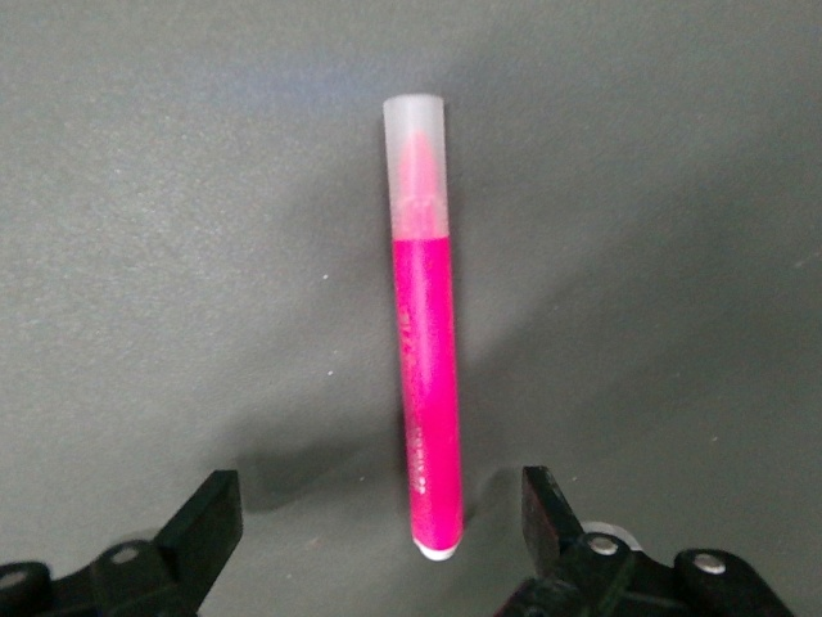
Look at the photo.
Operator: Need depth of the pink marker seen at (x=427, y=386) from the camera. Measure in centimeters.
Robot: 14cm.
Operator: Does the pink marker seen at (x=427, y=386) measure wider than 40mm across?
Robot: No.
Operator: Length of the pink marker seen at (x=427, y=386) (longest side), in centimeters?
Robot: 13cm.
